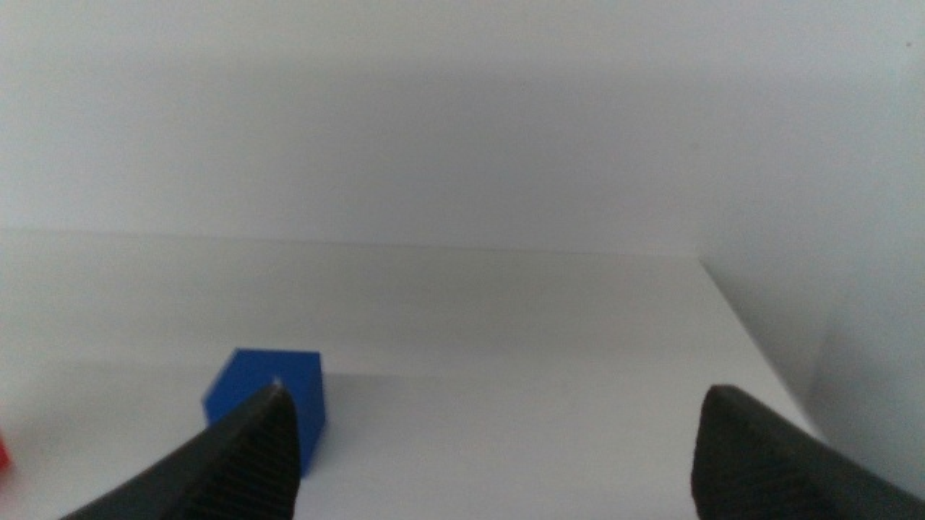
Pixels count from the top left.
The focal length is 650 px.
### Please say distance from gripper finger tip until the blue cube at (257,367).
28.5 centimeters

